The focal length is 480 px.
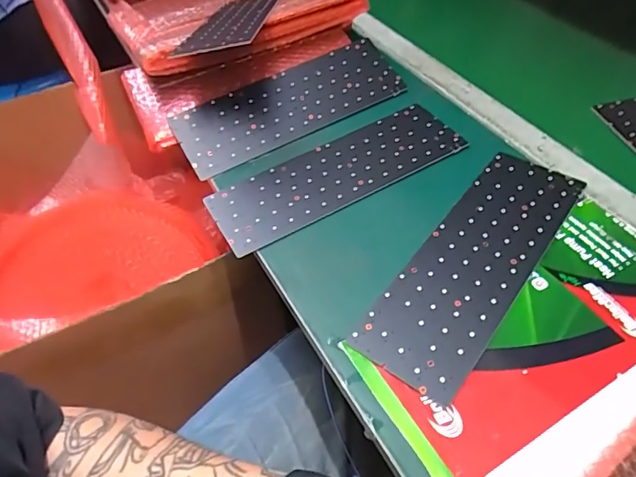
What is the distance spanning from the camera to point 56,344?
631 mm

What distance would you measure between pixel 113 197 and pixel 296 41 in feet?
1.807

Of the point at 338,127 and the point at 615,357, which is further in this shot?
the point at 338,127

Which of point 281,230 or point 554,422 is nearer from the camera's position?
point 554,422

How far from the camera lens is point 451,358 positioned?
382 millimetres

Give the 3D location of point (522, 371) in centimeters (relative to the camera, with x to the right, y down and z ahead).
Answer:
(15.7, 10.2, 37.2)

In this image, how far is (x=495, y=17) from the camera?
1152mm

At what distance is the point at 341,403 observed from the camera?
21.35 inches

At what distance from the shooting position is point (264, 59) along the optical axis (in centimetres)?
62.7

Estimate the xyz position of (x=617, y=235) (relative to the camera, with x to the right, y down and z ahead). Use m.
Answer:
(0.278, -0.003, 0.450)

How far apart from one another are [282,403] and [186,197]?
753 mm

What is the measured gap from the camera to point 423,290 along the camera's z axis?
424 mm

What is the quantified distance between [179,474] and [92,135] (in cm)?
82.8

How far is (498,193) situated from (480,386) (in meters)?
0.208

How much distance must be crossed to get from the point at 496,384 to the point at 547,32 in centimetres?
114.8

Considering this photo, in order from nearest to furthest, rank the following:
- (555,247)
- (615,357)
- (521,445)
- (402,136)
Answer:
(521,445) < (615,357) < (555,247) < (402,136)

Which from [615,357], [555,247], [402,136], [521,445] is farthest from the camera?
[402,136]

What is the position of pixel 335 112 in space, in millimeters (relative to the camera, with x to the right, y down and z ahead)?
(21, -155, 594)

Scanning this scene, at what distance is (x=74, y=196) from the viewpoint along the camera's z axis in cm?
102.3

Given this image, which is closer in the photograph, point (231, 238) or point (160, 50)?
point (231, 238)

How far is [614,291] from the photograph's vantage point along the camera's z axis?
0.413 metres

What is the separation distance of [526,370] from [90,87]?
93.7 cm

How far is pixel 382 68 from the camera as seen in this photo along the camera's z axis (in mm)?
622
